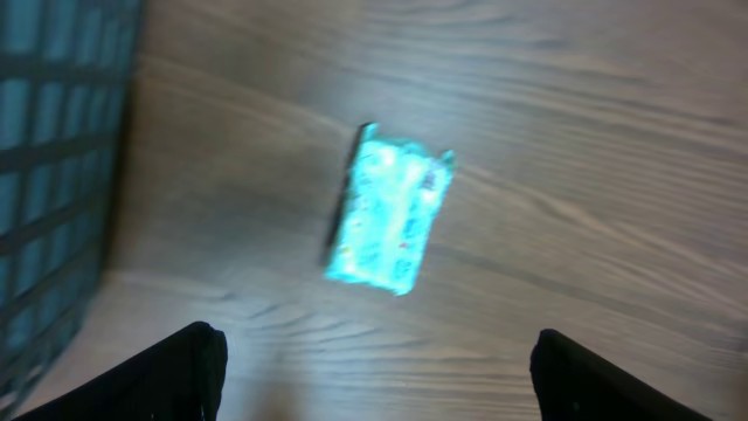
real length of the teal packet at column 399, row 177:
4.6 inches
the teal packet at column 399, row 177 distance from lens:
11.4 inches
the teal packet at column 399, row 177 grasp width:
2.8 inches
